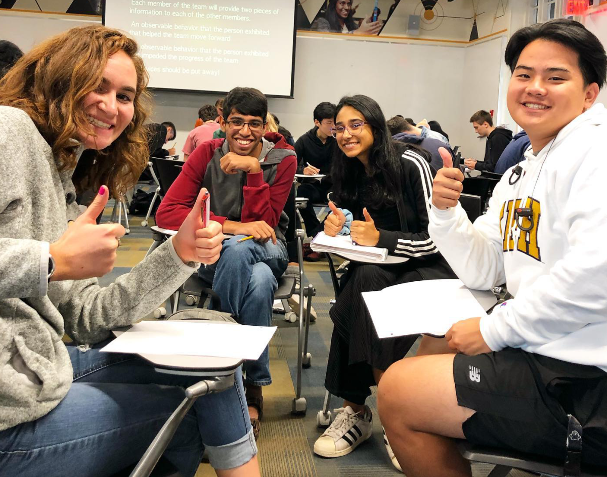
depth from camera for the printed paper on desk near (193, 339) 154.2cm
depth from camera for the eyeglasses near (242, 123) 249.5cm
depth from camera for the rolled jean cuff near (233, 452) 155.5cm
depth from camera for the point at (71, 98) 154.3cm
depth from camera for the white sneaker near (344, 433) 213.8cm
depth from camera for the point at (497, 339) 158.5cm
